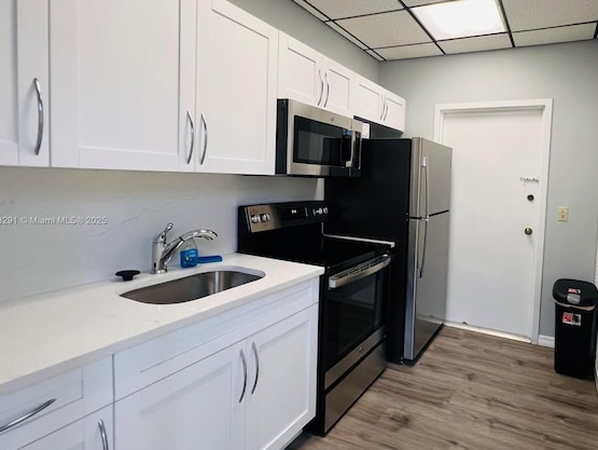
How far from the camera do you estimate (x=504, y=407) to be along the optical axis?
98.5 inches

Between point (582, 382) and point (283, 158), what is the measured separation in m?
2.51

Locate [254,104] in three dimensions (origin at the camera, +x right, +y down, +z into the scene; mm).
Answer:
(-204, -561, 1980)

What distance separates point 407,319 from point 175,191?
6.13 ft

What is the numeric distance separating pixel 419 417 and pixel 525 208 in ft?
6.79

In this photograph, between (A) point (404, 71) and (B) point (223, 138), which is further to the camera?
(A) point (404, 71)

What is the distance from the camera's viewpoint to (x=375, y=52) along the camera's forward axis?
3710 millimetres

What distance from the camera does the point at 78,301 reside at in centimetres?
145

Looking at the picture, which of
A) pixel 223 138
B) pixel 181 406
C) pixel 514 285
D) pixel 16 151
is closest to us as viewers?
pixel 16 151

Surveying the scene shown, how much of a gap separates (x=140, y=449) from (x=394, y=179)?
223 centimetres

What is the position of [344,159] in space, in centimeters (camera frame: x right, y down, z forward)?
(29, -41, 266)

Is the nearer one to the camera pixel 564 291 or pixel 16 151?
pixel 16 151

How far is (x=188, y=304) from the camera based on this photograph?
144 cm

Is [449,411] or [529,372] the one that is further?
[529,372]

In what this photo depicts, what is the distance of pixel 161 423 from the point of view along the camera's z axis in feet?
4.31

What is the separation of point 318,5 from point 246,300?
211 cm

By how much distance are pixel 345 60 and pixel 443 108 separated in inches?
39.7

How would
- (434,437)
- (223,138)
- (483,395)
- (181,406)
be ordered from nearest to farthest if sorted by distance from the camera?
(181,406) < (223,138) < (434,437) < (483,395)

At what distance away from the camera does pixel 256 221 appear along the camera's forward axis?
2.46m

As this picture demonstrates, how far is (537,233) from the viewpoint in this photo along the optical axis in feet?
11.3

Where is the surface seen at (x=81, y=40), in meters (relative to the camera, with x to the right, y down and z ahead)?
(-0.64, -0.54, 1.27)

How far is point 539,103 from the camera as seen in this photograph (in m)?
3.36

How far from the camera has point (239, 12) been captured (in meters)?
1.85
